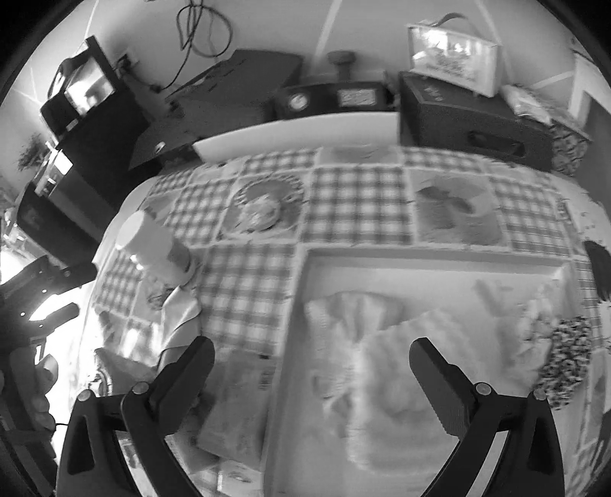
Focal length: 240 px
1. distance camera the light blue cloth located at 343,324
About 181 millimetres from the camera.
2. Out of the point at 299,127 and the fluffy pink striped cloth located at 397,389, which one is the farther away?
The point at 299,127 lies farther out.
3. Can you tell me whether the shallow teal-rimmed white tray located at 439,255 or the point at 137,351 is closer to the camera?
The shallow teal-rimmed white tray located at 439,255 sits closer.
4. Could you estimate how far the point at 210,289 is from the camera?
Close to 257 millimetres.
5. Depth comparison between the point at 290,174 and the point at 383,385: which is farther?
the point at 290,174
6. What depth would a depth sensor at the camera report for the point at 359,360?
The camera is 141 millimetres from the point at 359,360.
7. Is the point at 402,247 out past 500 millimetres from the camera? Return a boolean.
false
